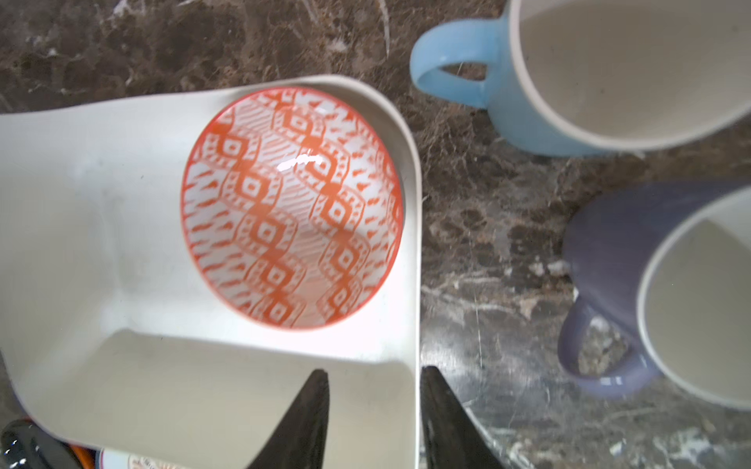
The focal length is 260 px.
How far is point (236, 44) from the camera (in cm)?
21.4
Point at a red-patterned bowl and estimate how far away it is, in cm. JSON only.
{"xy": [293, 209], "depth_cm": 15.7}
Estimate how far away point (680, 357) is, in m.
0.116
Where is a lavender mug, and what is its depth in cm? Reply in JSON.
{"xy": [658, 241], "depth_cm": 10.6}
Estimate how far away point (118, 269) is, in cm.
28.6
